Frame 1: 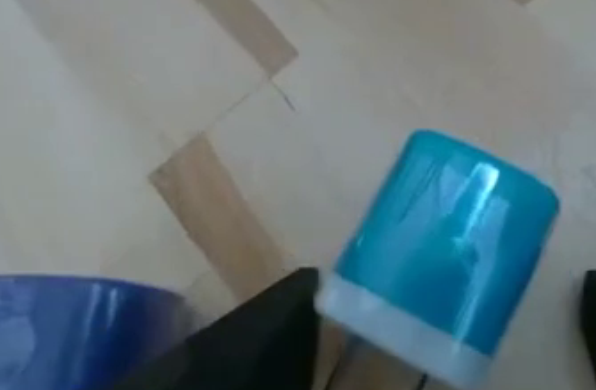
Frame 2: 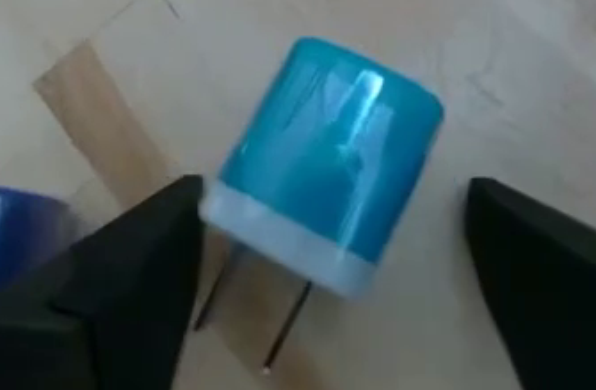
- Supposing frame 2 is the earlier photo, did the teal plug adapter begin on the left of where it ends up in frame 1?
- yes
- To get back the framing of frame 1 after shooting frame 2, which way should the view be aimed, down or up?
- up
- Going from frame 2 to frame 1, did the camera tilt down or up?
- up
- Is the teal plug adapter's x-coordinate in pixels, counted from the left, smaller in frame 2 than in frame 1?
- yes
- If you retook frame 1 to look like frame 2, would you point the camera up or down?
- down
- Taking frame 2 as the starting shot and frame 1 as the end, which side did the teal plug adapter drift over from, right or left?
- left
